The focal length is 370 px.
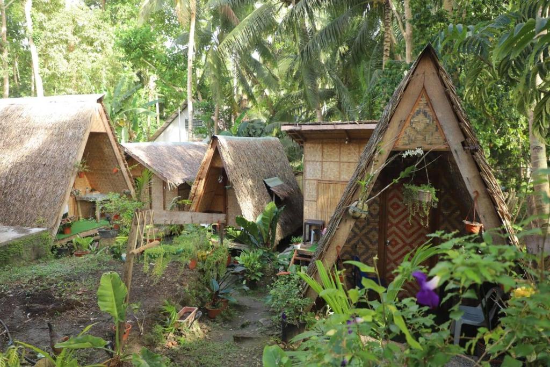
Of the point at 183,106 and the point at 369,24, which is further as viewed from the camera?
the point at 183,106

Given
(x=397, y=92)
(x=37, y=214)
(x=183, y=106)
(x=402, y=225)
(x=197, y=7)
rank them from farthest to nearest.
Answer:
1. (x=183, y=106)
2. (x=197, y=7)
3. (x=37, y=214)
4. (x=402, y=225)
5. (x=397, y=92)

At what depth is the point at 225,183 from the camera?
36.6 feet

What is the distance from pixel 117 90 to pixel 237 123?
4.88m

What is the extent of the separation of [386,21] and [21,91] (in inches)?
908

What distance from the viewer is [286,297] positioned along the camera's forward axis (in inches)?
184

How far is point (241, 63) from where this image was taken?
61.3 ft

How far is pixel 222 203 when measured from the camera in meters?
11.3

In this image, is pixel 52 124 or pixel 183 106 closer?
pixel 52 124

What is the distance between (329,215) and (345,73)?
11663mm

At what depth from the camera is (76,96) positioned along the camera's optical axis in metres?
9.61

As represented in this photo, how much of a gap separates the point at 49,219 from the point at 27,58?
1894 centimetres

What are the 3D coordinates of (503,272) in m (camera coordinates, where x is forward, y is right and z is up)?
(1.57, 0.97, -0.38)

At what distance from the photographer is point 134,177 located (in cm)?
1291

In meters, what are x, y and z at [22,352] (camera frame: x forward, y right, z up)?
(3.87, -2.64, -1.76)

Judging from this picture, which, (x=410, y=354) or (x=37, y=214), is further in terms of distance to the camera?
(x=37, y=214)

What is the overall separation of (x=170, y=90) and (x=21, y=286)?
18592 mm

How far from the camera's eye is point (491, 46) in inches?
175

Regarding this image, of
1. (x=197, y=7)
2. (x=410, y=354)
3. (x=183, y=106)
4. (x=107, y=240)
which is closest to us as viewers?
(x=410, y=354)

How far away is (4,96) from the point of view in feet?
62.7

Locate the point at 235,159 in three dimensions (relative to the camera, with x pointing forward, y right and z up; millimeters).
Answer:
(9938, -1057, 647)

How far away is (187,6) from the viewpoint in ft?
51.3

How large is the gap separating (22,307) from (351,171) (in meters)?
6.51
